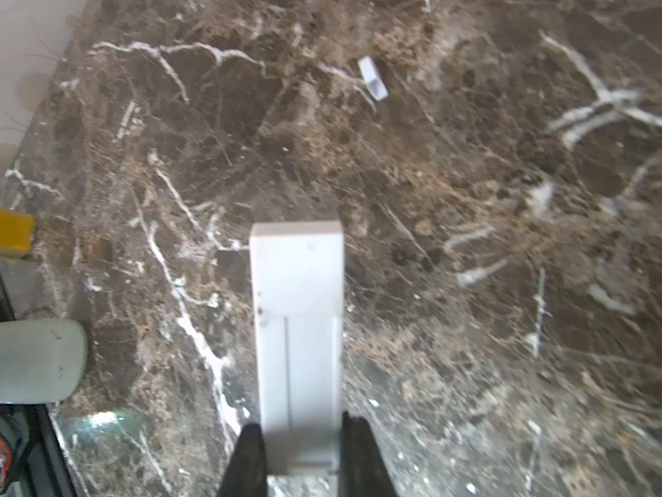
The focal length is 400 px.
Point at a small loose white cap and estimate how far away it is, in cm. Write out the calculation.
Position in the image: (372, 79)
Edges: (363, 58), (382, 100)
Size in the image = √((382 − 363)² + (100 − 58)²) = 46 px
Physical size ≈ 2.5 cm
Depth = focal length × physical size ÷ size in the image = 400 × 2.5 ÷ 46 = 21.7 cm
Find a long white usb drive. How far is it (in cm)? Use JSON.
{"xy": [297, 317], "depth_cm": 8.0}
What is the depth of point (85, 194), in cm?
41.1
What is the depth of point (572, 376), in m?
0.159
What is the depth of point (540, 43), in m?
0.195
